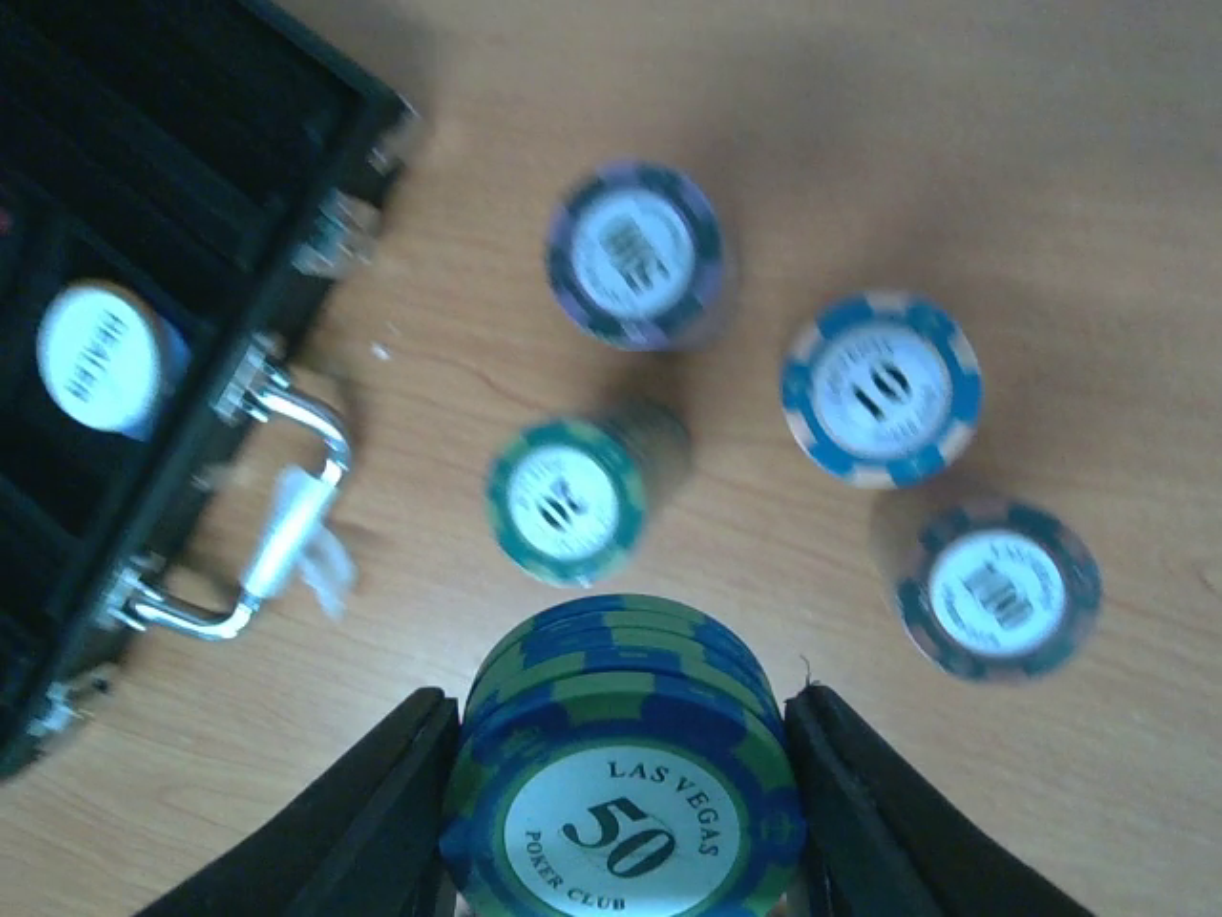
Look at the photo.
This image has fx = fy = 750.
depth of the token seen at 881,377 about 15.6 cm
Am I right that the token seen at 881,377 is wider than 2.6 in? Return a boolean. false
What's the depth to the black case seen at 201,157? about 24.4 cm
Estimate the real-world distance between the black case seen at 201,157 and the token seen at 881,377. about 22.6 cm
